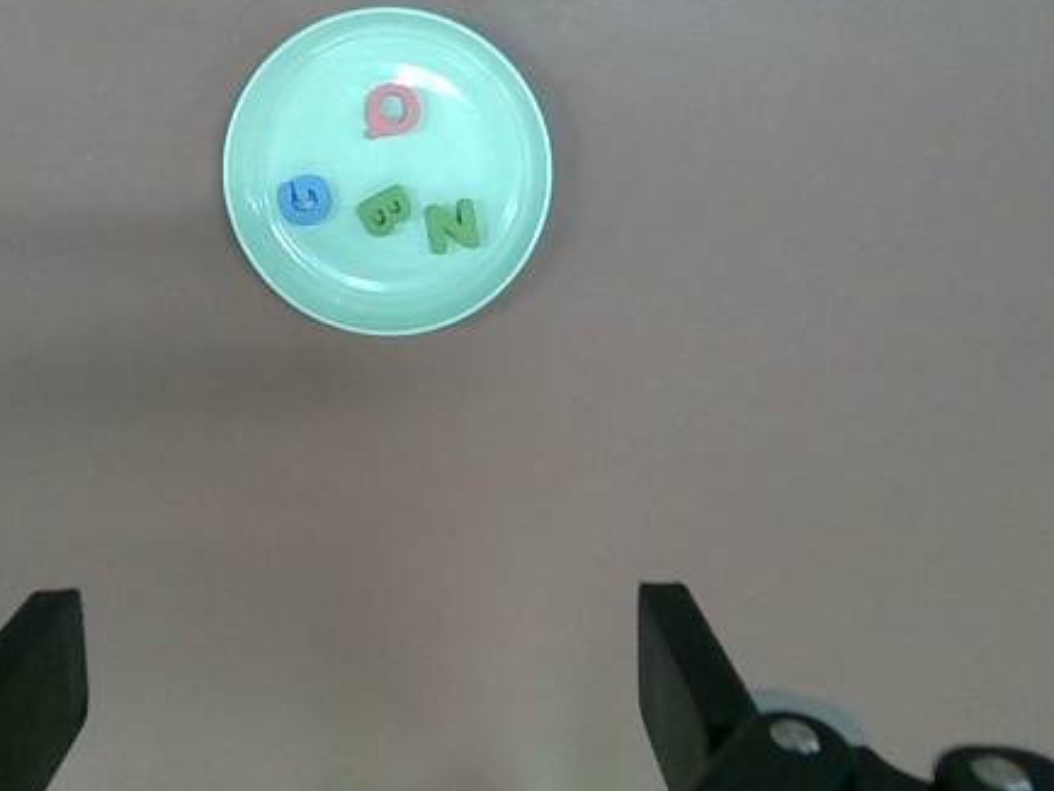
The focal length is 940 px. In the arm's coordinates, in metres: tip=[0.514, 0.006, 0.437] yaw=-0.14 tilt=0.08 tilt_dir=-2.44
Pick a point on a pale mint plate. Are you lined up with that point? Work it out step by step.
Pale mint plate: at (367, 287)
Spot straight below the gripper: (436, 233)
Error right in the picture: about -0.044 m
Error up in the picture: about -0.033 m
Picture right, in the arm's axes = (cos(yaw), sin(yaw)) = (cos(-0.14), sin(-0.14)) = (0.990, -0.140)
Picture up, in the arm's axes = (-sin(yaw), cos(yaw)) = (0.140, 0.990)
Move = error right * picture right + error up * picture up = -0.044 * (0.990, -0.140) + (-0.033) * (0.140, 0.990) = (-0.048, -0.027) m
New position = tip + move = (0.514, 0.006) + (-0.048, -0.027) = (0.466, -0.021) m
Distance to move = sqrt((-0.048)^2 + (-0.027)^2) = 0.055 m
Lined up (within 0.02 m)? 0.055 >= 0.02, so no
